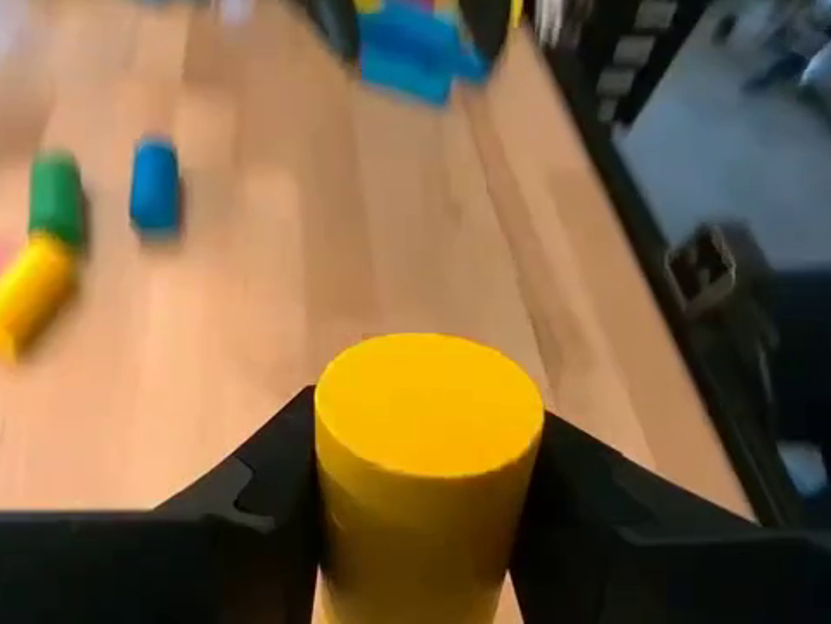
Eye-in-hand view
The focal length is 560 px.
[INFO] the blue cylinder @ (154, 184) grasp width: 2.9 cm.
[INFO] the blue cylinder @ (154, 184) to the green cylinder @ (54, 172) dist: 6.4 cm.
[INFO] depth to the yellow cylinder @ (428, 404): 7.5 cm.
